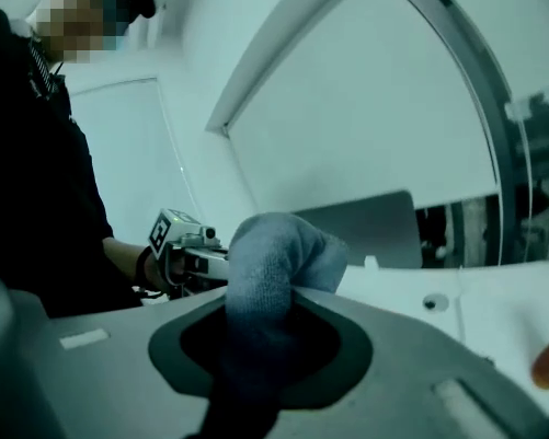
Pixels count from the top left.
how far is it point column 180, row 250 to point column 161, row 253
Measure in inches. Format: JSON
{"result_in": 1.4}
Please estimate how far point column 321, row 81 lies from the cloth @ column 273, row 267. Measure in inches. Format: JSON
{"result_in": 29.2}
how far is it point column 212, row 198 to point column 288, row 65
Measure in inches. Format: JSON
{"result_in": 36.3}
